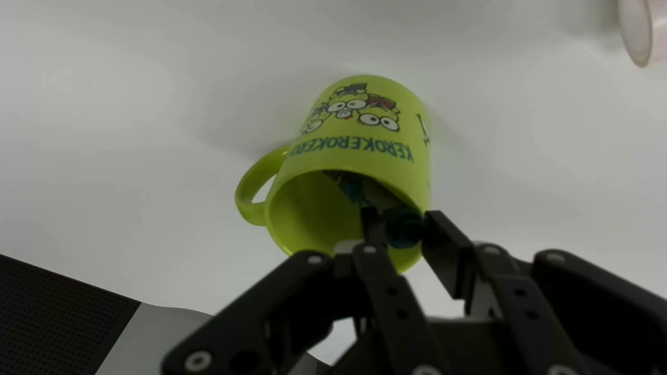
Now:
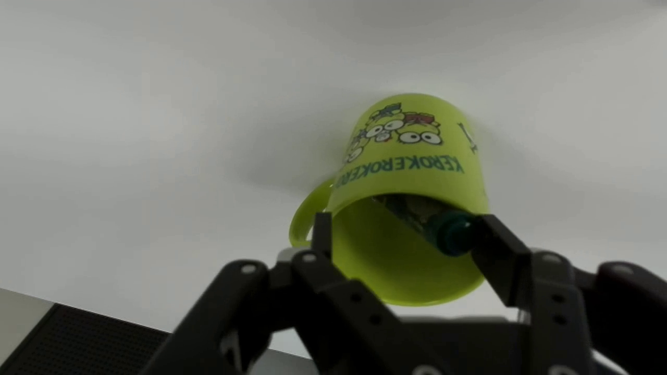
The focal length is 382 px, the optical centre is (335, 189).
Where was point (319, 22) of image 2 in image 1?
out of view
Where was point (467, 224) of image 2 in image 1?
moved
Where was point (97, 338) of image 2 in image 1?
[28, 288]
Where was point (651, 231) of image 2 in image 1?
[553, 235]
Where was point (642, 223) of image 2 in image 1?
[546, 227]
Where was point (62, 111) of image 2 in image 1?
out of view
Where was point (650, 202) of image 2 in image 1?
[553, 209]
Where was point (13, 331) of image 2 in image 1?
out of view
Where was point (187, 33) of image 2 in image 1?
out of view
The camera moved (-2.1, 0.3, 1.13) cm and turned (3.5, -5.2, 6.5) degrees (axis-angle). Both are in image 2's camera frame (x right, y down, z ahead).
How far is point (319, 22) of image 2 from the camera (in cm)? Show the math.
In image 1: out of view, so can't triangulate
Depth: about 21.5 cm
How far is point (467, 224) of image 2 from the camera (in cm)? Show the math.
In image 1: it moved, so can't triangulate
Depth: about 15.9 cm
